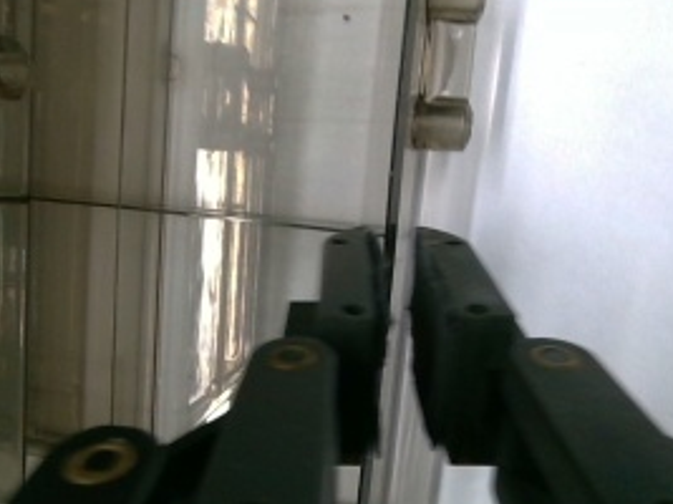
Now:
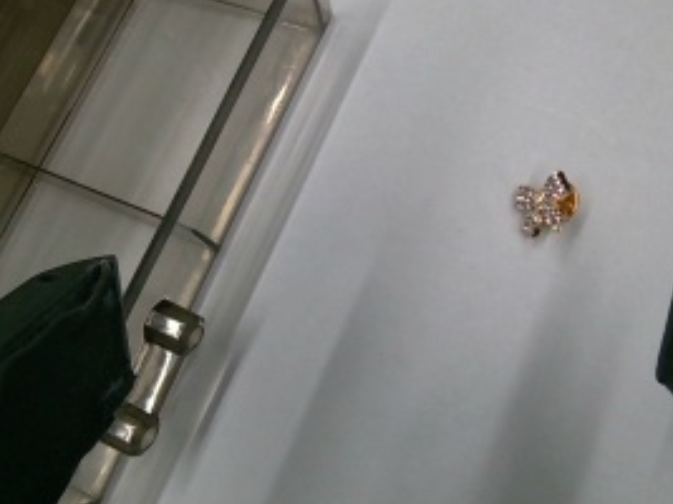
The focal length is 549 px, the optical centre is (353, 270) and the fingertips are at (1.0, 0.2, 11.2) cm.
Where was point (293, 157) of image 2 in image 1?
out of view
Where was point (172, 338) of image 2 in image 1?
[463, 6]
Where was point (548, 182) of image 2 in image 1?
out of view
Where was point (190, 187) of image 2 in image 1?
out of view
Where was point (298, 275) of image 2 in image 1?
out of view
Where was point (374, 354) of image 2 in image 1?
out of view
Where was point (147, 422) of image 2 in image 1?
[467, 108]
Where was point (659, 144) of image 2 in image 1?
out of view
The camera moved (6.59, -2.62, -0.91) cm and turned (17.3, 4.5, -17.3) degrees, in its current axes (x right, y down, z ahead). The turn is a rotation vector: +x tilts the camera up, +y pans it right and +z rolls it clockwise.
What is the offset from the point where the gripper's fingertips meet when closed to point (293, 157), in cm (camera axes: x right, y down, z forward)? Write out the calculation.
Same point in image 1: out of view, so can't triangulate
Estimated depth ~ 15.5 cm
Right of the camera = (x - centre x) * depth / focal length = (293 - 353) * 15.5 / 549 = -1.7 cm
Down from the camera = (y - centre y) * depth / focal length = (157 - 270) * 15.5 / 549 = -3.2 cm
From the fingertips = (right, down, depth) - fingertips = (-1.7, -3.2, 15.5) - (1.0, 0.2, 11.2) = (-2.7, -3.4, 4.3) cm
Would the fingertips close on that exact spot? no
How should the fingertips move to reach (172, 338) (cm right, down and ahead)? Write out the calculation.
Same point in image 1: (463, 6)
Lens distortion: small
With the camera's turn undone = (463, 6) rotated by (-17.3, -4.5, 17.3) degrees = (455, 222)
Disparity in x = 455 - 172 = 283 px
Pixels from centre = 455 - 353 = 102 px
Depth = (focal length * move right - pixels from centre * move ahead) / disparity = (549 * 6.59 - 102 * (-0.91)) / 283 = (3617.91 - (-92.82)) / 283 = 3710.73 / 283 = 13.1 cm
Right of the camera = (x - centre x) * depth / focal length = (172 - 353) * 13.1 / 549 = -4.3 cm
Down from the camera = (y - centre y) * depth / focal length = (338 - 270) * 13.1 / 549 = 1.6 cm
From the fingertips = (right, down, depth) - fingertips = (-4.3, 1.6, 13.1) - (1.0, 0.2, 11.2) = (-5.3, 1.4, 1.9) cm
Would the fingertips close on that exact spot? no
